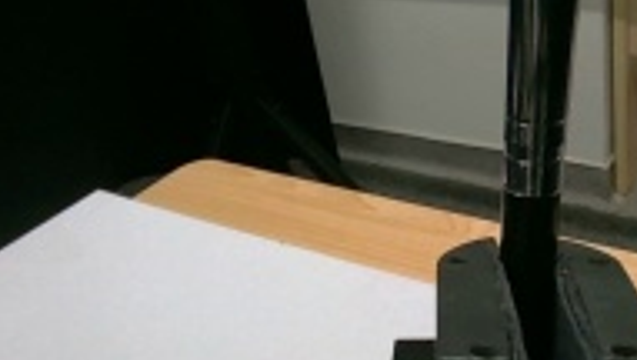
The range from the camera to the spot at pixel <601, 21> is 133.7 cm.
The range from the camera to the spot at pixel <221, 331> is 42.8 cm.
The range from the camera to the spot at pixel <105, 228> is 56.8 cm.
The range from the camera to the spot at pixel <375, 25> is 168.3 cm.
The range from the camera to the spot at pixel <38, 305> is 49.7 cm.
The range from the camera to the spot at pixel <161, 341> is 43.4 cm.
